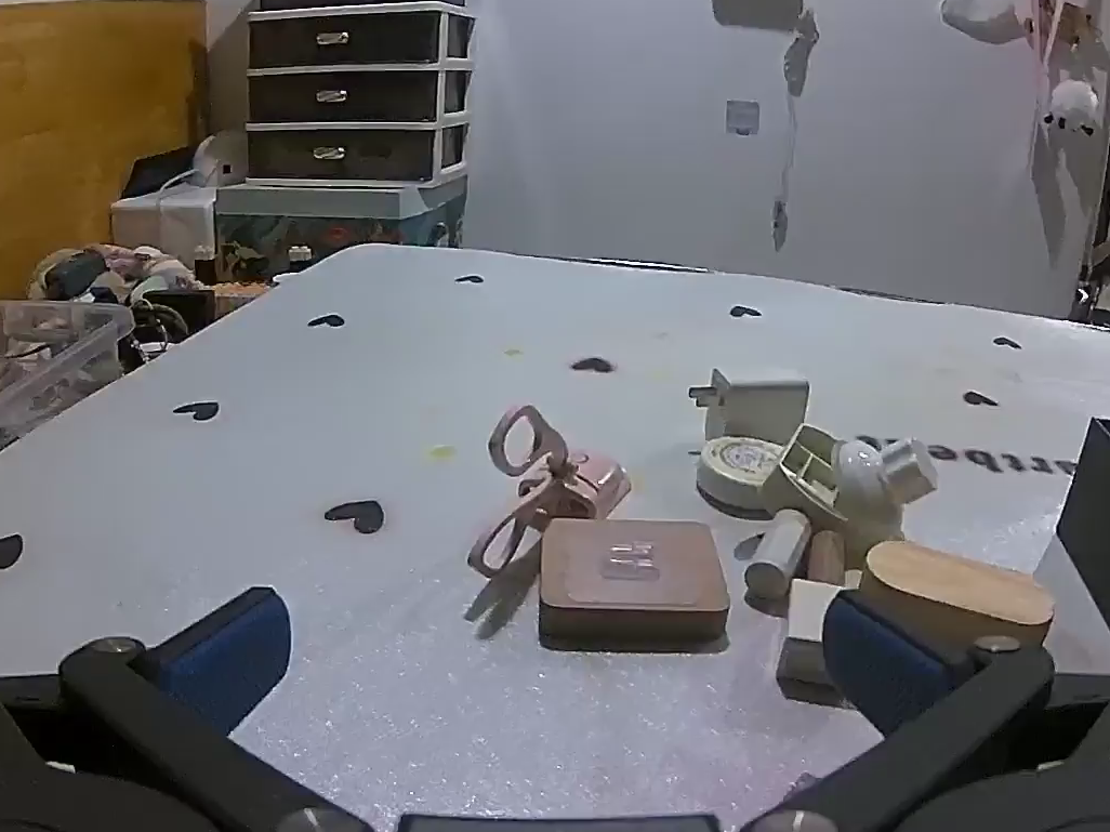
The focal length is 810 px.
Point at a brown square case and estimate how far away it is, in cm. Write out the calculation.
Position in the image: (632, 584)
Edges: (539, 583), (726, 583)
Apparent size = 726 − 539 = 187 px
True size ≈ 7.6 cm
Distance from the camera = focal length × true size / apparent size = 810 × 7.6 / 187 = 32.9 cm
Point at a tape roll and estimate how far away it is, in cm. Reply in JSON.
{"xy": [738, 467], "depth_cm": 40.5}
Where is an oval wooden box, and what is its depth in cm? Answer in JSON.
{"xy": [956, 592], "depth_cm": 29.9}
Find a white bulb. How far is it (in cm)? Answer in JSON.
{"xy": [868, 473], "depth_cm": 36.1}
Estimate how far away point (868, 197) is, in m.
1.27
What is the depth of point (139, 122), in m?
1.22
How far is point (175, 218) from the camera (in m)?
1.17
